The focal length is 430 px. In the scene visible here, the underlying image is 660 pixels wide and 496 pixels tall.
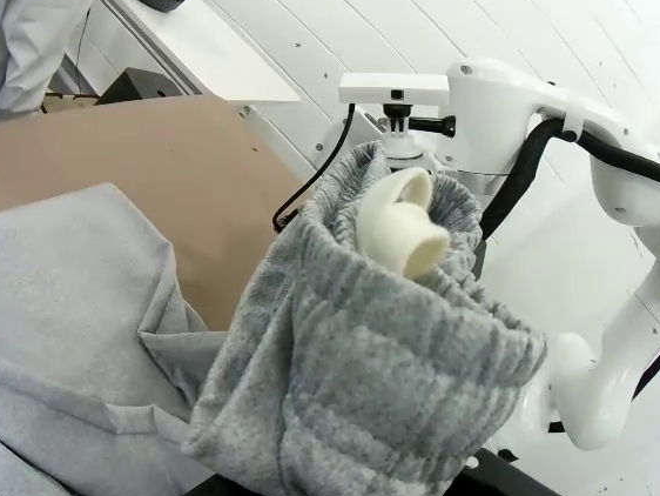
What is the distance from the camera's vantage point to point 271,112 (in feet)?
5.398

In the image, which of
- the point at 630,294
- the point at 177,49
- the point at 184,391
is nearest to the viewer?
the point at 184,391

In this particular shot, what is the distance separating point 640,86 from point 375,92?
1852 mm

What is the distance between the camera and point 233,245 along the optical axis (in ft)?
1.560

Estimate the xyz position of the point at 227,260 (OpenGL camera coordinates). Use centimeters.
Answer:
(-11.0, -1.3, -44.6)

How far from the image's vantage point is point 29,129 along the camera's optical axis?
12.81 inches

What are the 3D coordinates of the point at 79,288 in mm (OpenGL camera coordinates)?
(-188, -29, -280)

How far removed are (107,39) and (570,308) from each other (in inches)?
95.77

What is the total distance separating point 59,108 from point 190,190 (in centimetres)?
125.0

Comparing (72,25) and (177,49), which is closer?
(72,25)

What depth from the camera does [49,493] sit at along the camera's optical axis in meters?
0.172

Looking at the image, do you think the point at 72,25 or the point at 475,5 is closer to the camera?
the point at 72,25

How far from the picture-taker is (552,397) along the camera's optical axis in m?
0.644

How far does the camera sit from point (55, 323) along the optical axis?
0.808 feet

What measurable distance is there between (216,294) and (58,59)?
40.6cm

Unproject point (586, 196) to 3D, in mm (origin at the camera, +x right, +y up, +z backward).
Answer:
(1089, 223, -1571)

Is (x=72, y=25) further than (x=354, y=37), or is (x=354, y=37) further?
(x=354, y=37)

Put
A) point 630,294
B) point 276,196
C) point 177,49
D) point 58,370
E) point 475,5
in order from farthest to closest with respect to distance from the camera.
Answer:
1. point 630,294
2. point 475,5
3. point 177,49
4. point 276,196
5. point 58,370

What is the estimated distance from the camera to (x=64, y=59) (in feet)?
5.100

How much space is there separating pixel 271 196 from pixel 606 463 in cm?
232.9

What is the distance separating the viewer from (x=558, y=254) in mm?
1677

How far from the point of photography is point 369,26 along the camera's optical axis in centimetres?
150.7

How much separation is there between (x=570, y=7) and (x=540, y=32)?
18.9 cm
